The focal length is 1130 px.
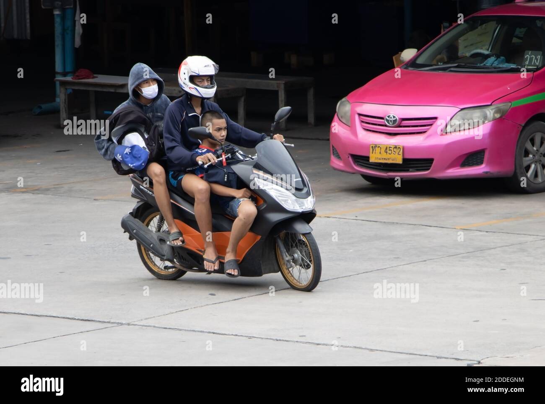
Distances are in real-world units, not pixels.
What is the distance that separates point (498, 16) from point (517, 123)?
6.19 feet

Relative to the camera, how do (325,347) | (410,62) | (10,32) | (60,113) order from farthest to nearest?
(10,32), (60,113), (410,62), (325,347)

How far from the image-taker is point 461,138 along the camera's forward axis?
36.1ft

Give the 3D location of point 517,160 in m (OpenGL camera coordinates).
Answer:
(2.47, 0.41, -11.34)

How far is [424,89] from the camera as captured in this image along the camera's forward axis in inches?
457

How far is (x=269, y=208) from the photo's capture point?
759 centimetres

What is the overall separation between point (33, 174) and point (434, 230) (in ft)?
18.7

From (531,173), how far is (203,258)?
4734 millimetres

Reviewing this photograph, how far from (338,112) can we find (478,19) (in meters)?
2.14

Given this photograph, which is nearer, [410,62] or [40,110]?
[410,62]

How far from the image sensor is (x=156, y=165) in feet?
26.1

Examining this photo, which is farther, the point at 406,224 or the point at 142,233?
the point at 406,224

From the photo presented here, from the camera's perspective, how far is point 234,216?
309 inches

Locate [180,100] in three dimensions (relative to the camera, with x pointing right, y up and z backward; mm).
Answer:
(-654, 720, -7988)

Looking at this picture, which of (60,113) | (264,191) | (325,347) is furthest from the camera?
(60,113)

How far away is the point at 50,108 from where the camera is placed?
18.9m

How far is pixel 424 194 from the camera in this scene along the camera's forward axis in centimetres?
1166

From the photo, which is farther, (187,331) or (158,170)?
(158,170)

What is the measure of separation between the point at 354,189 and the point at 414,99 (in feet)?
4.20

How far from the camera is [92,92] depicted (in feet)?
57.8

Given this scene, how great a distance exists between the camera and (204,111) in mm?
8023

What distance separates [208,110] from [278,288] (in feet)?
4.44

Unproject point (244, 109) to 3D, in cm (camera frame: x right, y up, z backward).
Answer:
(-42, 138, -1691)
